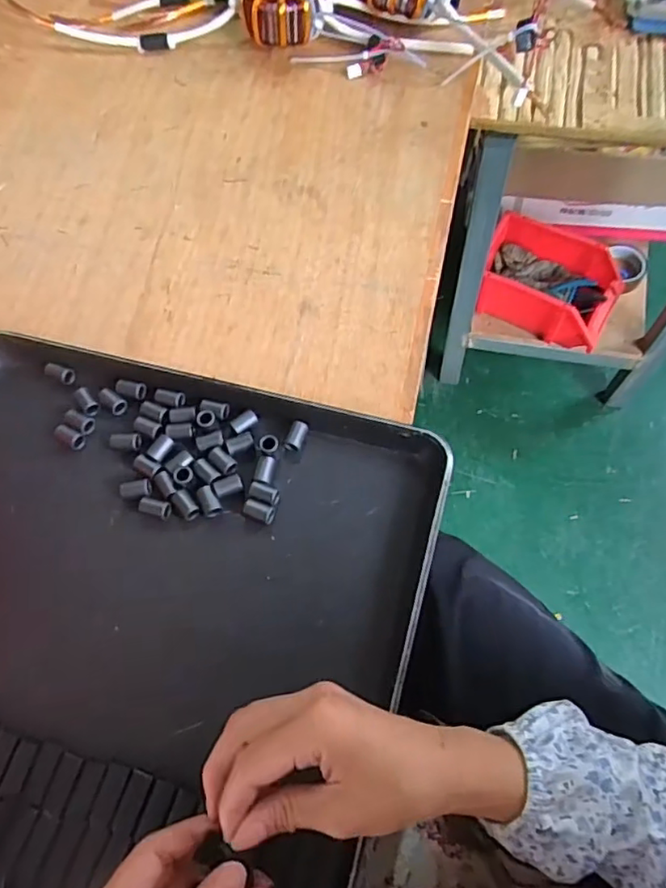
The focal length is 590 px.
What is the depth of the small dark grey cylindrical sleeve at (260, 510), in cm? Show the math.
Opposite edges: (243, 506), (274, 517)
True size: about 2.4 cm
Size in the image = sqrt((274 - 243)^2 + (517 - 506)^2) = 33 px
Depth = focal length * true size / size in the image = 590 * 2.4 / 33 = 42.9 cm
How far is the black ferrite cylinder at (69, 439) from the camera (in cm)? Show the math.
Opposite edges: (55, 429), (84, 446)
True size: about 2.7 cm
Size in the image = sqrt((84 - 55)^2 + (446 - 429)^2) = 34 px
Depth = focal length * true size / size in the image = 590 * 2.7 / 34 = 46.9 cm
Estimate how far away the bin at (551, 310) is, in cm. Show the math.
Opposite edges: (487, 256), (616, 302)
True size: about 24.5 cm
Size in the image = sqrt((616 - 487)^2 + (302 - 256)^2) = 137 px
Depth = focal length * true size / size in the image = 590 * 24.5 / 137 = 105.5 cm
